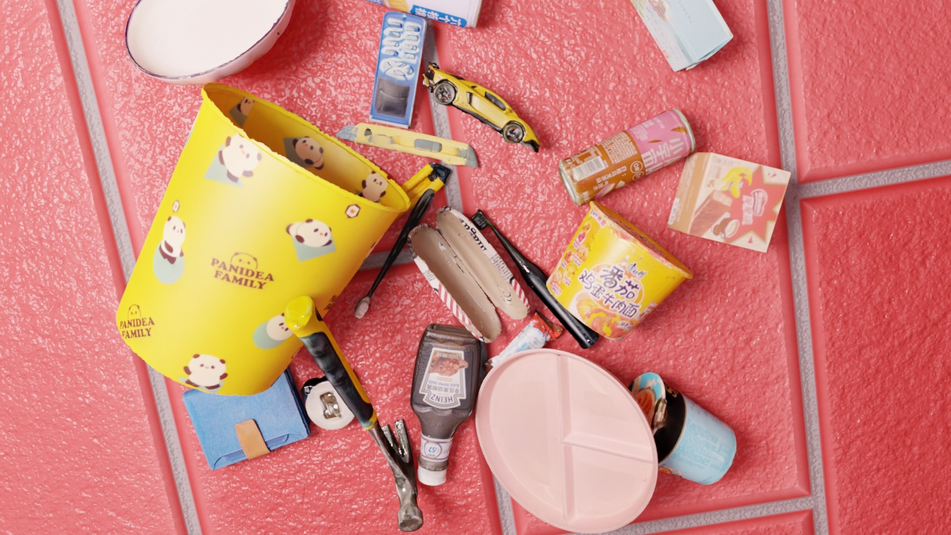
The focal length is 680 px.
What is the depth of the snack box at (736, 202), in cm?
77.7
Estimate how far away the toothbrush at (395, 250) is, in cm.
80.9
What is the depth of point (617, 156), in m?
0.750
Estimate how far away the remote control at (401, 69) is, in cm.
77.0
